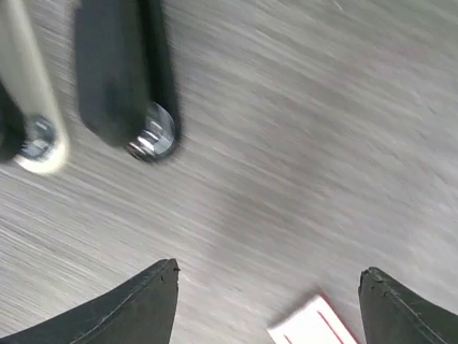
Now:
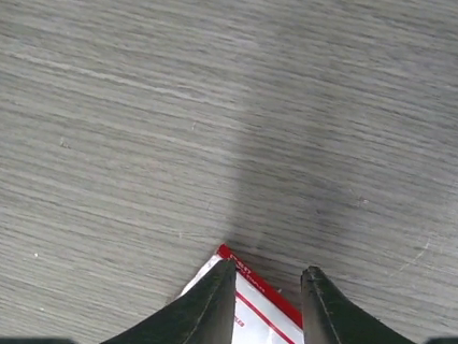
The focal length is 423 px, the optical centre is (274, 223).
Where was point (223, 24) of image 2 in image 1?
[353, 162]
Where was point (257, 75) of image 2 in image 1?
[366, 195]
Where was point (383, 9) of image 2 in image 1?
[445, 175]
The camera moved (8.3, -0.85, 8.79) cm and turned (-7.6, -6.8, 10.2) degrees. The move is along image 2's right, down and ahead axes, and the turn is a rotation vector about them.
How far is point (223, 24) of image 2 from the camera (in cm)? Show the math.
Match in image 1: (353, 162)
Lens distortion: small
Corrected for the turn = (353, 162) rotated by (7.6, 6.8, -10.2) degrees = (391, 82)
Disparity in x = 391 − 223 = 168 px
Pixels from centre = 391 − 274 = 117 px
Depth = (focal length × move right − pixels from centre × move ahead) ÷ disparity = (423 × 8.3 − 117 × 8.79) ÷ 168 = (3510.9 − 1028.43) ÷ 168 = 2482.47 ÷ 168 = 14.8 cm
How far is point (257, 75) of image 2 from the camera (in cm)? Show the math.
Match in image 1: (366, 195)
Lens distortion: small
Corrected for the turn = (366, 195) rotated by (7.6, 6.8, -10.2) degrees = (411, 115)
Disparity in x = 411 − 257 = 154 px
Pixels from centre = 411 − 274 = 137 px
Depth = (focal length × move right − pixels from centre × move ahead) ÷ disparity = (423 × 8.3 − 137 × 8.79) ÷ 154 = (3510.9 − 1204.23) ÷ 154 = 2306.67 ÷ 154 = 15.0 cm
